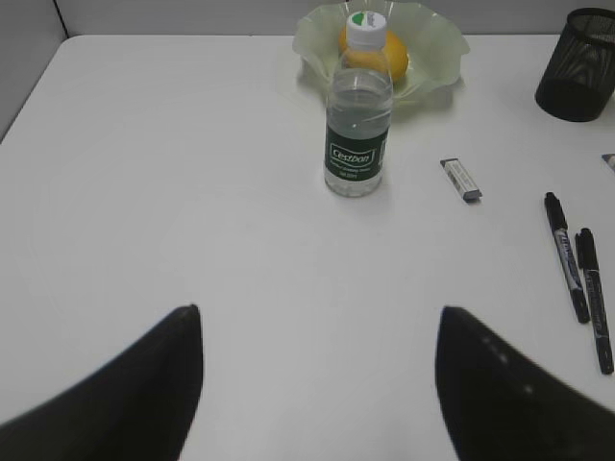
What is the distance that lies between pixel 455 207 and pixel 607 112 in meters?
0.26

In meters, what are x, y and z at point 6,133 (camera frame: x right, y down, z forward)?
(-0.339, -0.092, 0.538)

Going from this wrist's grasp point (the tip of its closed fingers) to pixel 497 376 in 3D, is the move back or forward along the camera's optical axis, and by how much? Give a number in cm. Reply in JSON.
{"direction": "back", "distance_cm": 3.4}

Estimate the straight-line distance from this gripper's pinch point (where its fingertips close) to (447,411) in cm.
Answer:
3.3

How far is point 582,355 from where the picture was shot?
369 mm

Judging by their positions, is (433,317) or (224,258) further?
(224,258)

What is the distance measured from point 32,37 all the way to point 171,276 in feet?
1.26

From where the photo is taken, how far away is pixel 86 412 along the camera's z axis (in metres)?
0.07

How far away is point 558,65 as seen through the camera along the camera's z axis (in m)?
0.54

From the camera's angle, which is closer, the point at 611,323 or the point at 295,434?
the point at 295,434

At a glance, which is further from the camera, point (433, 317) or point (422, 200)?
point (422, 200)

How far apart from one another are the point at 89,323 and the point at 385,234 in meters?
0.27

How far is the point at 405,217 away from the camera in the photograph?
18.15 inches

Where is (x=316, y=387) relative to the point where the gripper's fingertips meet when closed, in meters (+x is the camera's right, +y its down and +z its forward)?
(0.004, 0.092, 0.230)

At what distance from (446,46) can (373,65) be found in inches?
9.84

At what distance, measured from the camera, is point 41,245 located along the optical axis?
0.43 m

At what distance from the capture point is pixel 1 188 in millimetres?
476

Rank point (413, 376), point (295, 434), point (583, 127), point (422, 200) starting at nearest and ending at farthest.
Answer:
point (295, 434), point (413, 376), point (422, 200), point (583, 127)

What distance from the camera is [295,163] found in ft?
1.67

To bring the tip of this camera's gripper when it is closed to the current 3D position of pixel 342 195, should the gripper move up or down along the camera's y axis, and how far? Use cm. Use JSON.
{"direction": "up", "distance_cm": 5.5}

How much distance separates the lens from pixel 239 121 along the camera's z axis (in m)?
0.55

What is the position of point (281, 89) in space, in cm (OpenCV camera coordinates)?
(-3.3, -15.7, 59.6)

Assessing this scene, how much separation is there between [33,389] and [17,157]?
0.887ft

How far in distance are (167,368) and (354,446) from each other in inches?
10.55

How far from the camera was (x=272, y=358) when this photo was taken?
364mm

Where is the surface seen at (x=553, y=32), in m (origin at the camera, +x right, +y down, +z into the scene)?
(0.356, -0.265, 0.692)

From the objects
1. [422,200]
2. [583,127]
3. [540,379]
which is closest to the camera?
[540,379]
